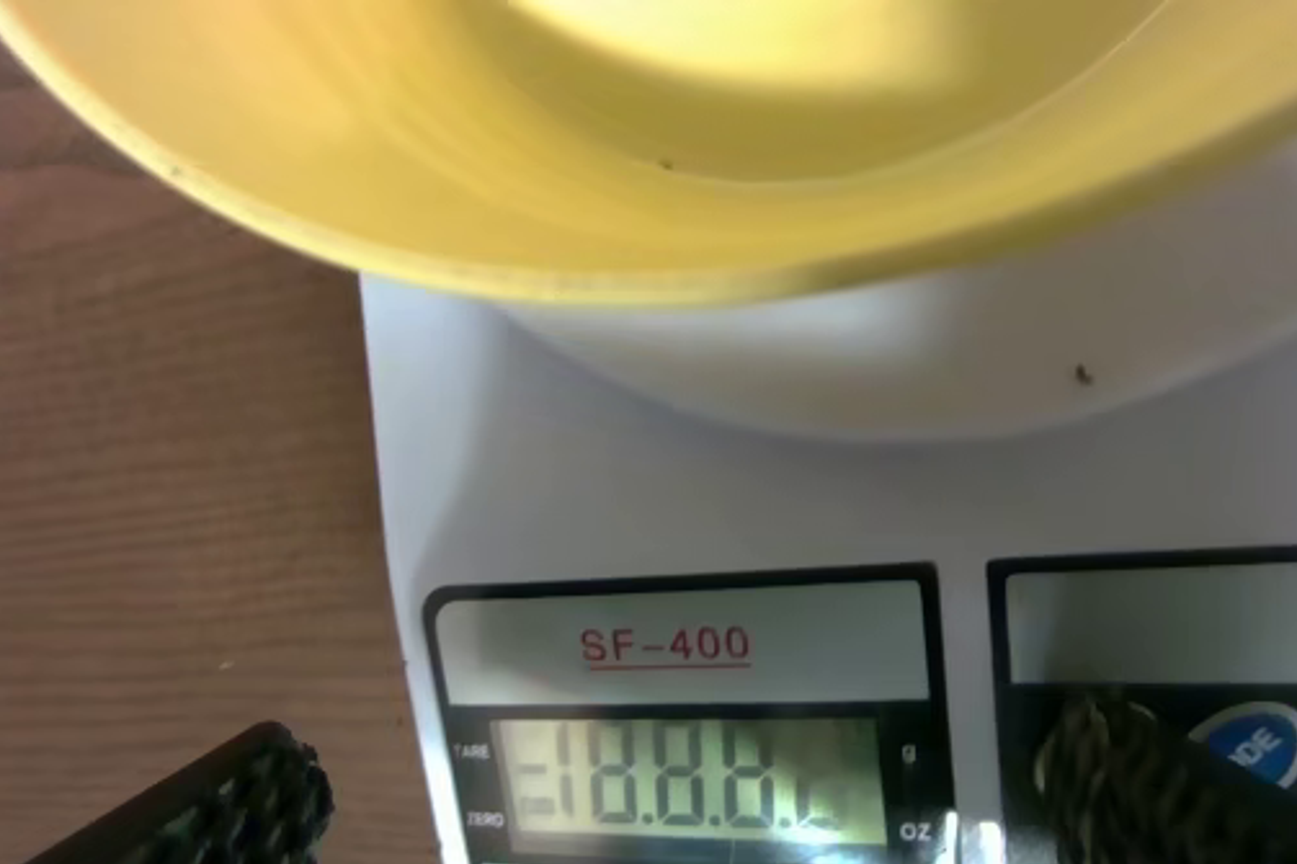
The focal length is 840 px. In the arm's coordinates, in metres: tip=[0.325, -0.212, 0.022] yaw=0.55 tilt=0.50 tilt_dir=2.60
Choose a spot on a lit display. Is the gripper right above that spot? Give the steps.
Lit display: pixel (700, 772)
Where the gripper would land: (696, 726)
Error right in the image ≈ 0.000 m
Error up in the image ≈ -0.006 m
Image right, in the arm's axes = (cos(yaw), sin(yaw)) = (cos(0.55), sin(0.55)) = (0.853, 0.523)
Image up, in the arm's axes = (-sin(yaw), cos(yaw)) = (-0.523, 0.853)
Move = error right × image right + error up × image up = 0.000 × (0.853, 0.523) + (-0.006) × (-0.523, 0.853) = (0.003, -0.005) m
New position = tip + move = (0.325, -0.212) + (0.003, -0.005) = (0.328, -0.217) m
Distance to move = √(0.003² + (-0.005)²) = 0.006 m
Lined up (within 0.02 m)? 0.006 < 0.02, so yes
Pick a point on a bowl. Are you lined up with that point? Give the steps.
Bowl: pixel (700, 130)
Where the gripper would land: (696, 726)
Error right in the image ≈ 0.003 m
Error up in the image ≈ 0.068 m
Image right, in the arm's axes = (cos(yaw), sin(yaw)) = (cos(0.55), sin(0.55)) = (0.853, 0.523)
Image up, in the arm's axes = (-sin(yaw), cos(yaw)) = (-0.523, 0.853)
Move = error right × image right + error up × image up = 0.003 × (0.853, 0.523) + 0.068 × (-0.523, 0.853) = (-0.033, 0.060) m
New position = tip + move = (0.325, -0.212) + (-0.033, 0.060) = (0.292, -0.152) m
Distance to move = √((-0.033)² + 0.060²) = 0.068 m
Lined up (within 0.02 m)? 0.068 ≥ 0.02, so no
